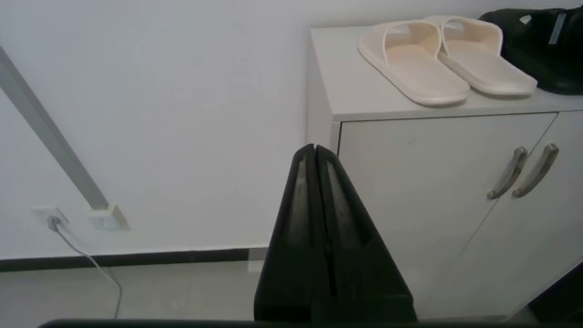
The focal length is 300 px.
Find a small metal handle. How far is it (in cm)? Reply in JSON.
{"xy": [551, 149], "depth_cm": 37.5}
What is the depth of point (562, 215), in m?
0.489
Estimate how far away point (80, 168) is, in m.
0.734
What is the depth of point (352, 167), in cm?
37.5
